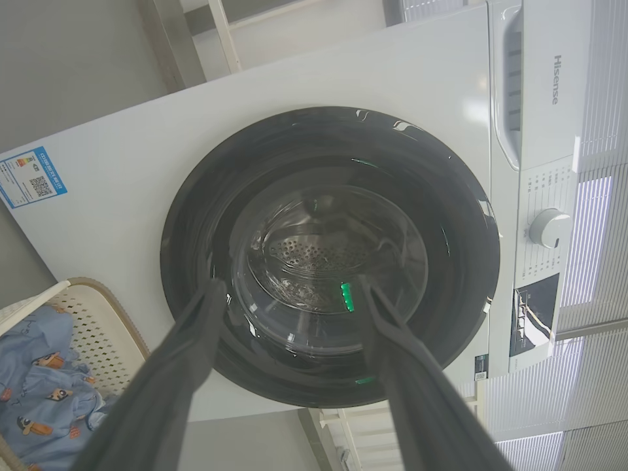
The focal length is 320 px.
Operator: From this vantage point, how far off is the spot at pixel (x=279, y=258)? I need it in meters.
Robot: 0.534 meters from the camera.
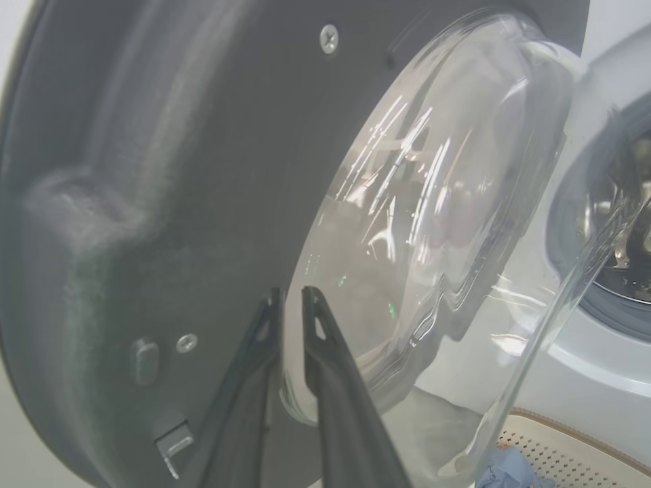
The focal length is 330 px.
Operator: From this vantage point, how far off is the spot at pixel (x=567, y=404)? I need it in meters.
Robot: 0.522 meters from the camera.
